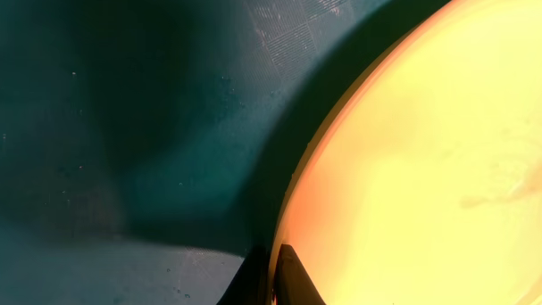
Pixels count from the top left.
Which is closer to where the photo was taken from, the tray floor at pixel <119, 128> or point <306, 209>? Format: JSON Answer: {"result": "tray floor at pixel <119, 128>"}
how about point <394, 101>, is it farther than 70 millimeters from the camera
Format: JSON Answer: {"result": true}
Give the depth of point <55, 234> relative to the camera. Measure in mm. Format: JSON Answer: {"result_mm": 84}
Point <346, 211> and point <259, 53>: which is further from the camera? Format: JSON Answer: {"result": "point <346, 211>"}
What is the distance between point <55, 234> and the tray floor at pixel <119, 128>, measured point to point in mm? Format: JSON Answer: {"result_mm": 38}
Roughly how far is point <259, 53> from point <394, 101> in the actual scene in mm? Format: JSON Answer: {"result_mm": 46}
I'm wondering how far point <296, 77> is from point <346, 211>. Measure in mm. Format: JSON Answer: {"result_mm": 51}
